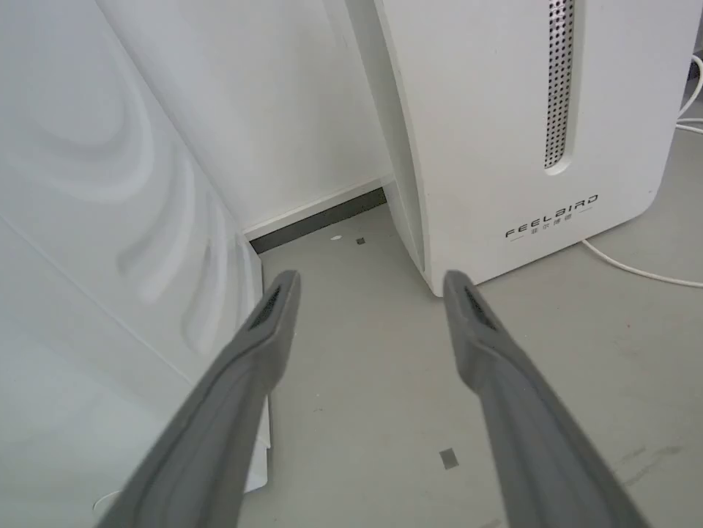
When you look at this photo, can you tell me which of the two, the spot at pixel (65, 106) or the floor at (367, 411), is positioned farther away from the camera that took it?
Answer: floor at (367, 411)
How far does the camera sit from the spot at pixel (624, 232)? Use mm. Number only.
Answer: 554
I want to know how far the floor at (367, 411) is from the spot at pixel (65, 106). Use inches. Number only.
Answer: 19.2
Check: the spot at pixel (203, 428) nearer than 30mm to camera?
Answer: No
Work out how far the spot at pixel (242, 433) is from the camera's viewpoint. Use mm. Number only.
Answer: 70
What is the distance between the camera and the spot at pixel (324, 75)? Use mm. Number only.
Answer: 641
